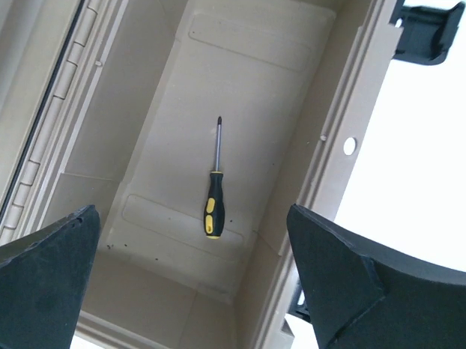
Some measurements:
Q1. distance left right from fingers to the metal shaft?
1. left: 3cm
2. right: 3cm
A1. 2. right: 3cm

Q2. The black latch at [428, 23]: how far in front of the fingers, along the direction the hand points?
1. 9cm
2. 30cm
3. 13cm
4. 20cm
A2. 4. 20cm

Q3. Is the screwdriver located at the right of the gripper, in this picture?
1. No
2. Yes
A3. 2. Yes

